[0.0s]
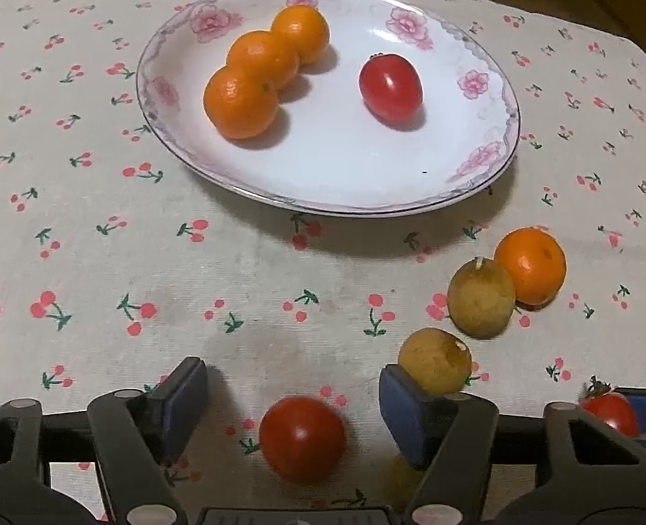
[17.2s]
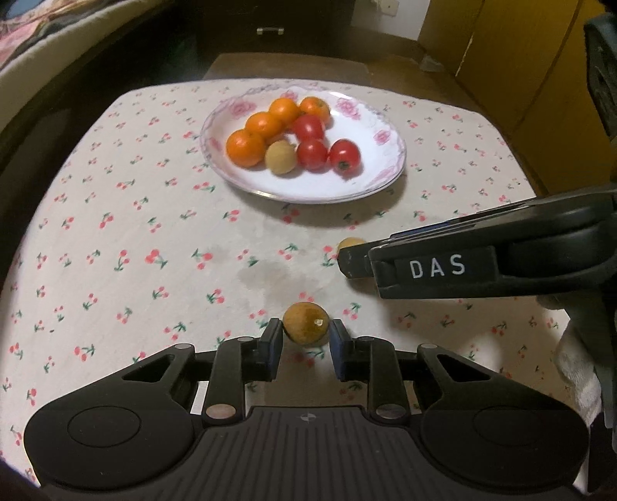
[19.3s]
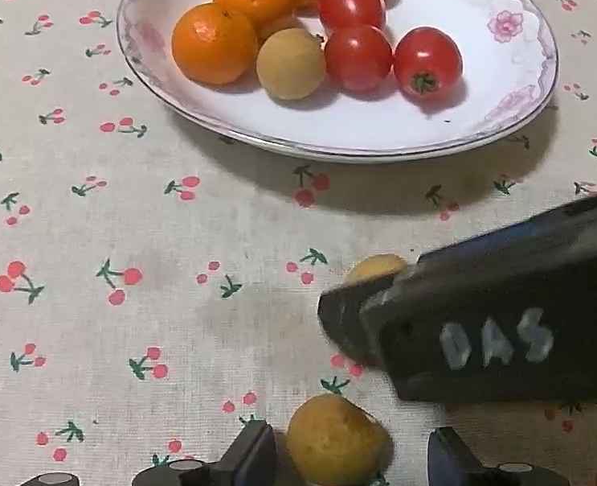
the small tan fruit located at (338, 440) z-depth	15 centimeters
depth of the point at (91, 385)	18 centimeters
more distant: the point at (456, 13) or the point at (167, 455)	The point at (456, 13)
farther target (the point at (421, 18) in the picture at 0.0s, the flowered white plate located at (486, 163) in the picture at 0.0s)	The point at (421, 18) in the picture at 0.0s
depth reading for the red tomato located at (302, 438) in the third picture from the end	14 centimeters
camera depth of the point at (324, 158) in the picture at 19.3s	19 centimeters
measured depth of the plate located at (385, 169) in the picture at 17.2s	24 centimeters
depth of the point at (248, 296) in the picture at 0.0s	19 centimeters
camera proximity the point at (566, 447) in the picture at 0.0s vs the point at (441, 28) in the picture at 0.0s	The point at (566, 447) in the picture at 0.0s
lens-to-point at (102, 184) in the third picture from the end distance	20 centimeters
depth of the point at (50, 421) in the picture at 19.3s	17 centimeters
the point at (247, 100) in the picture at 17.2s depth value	27 centimeters
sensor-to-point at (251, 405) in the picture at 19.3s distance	18 centimeters
